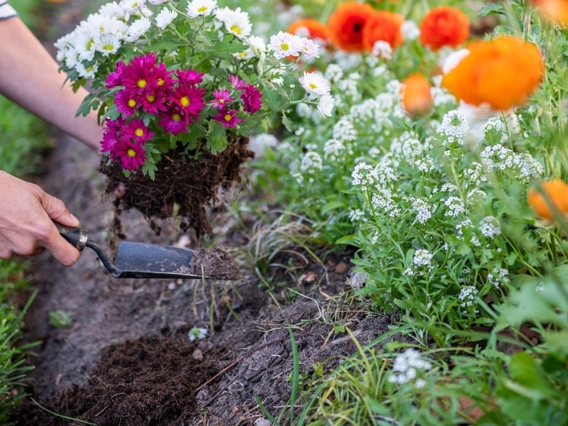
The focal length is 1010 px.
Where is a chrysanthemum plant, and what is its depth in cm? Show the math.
Position in the image: (183, 72)
Edge pixels: (60, 65), (328, 84)
Span in pixels = √((328 − 60)² + (84 − 65)²) = 269 px
Real span ≈ 25.0 cm
Depth = focal length × real span / span in pixels = 1010 × 25.0 / 269 = 93.9 cm
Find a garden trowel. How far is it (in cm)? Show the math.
Position in the image: (153, 259)
Edge pixels: (61, 235), (239, 275)
Span in pixels = √((239 − 61)² + (275 − 235)²) = 182 px
Real span ≈ 17.7 cm
Depth = focal length × real span / span in pixels = 1010 × 17.7 / 182 = 98.2 cm
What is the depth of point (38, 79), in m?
1.091
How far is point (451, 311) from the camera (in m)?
0.862
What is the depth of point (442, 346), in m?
0.839
